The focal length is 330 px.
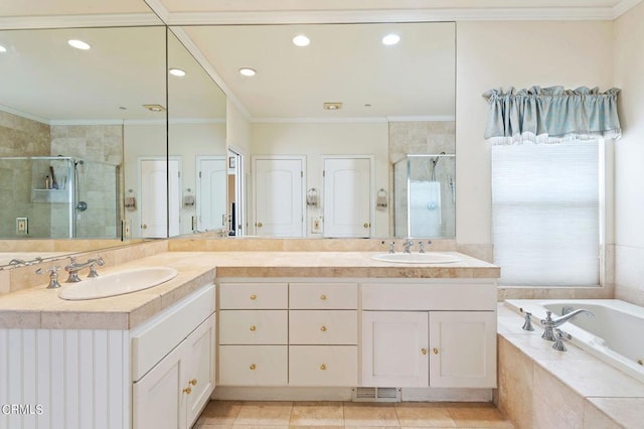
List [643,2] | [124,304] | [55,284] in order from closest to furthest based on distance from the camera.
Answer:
[124,304], [55,284], [643,2]

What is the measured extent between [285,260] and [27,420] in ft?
4.31

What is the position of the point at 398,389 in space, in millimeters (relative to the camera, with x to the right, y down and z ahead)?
(471, 1069, 2020)

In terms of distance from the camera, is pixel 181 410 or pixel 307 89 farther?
pixel 307 89

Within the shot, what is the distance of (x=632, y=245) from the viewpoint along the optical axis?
7.44 feet

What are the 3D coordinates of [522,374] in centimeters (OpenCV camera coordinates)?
(102, 81, 168)

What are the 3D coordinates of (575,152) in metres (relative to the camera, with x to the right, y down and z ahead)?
(1.87, -0.46, 2.44)

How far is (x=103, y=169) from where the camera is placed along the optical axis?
1765mm

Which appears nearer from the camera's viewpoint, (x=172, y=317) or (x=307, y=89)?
(x=172, y=317)

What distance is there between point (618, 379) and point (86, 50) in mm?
2873

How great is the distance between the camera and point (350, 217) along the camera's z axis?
2.46 meters

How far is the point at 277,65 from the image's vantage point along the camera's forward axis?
8.20 ft

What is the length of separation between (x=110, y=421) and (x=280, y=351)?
3.16ft

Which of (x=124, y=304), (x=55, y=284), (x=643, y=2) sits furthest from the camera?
(x=643, y=2)

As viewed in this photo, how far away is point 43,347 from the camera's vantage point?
3.56ft

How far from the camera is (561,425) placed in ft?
4.50

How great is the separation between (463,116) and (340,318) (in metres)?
1.71

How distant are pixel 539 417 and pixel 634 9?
2686 millimetres

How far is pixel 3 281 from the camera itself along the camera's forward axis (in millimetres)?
1266

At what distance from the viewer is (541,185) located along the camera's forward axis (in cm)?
246

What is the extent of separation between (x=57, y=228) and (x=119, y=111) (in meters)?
0.77

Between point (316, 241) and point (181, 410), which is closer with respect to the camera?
point (181, 410)

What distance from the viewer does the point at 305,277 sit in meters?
1.93
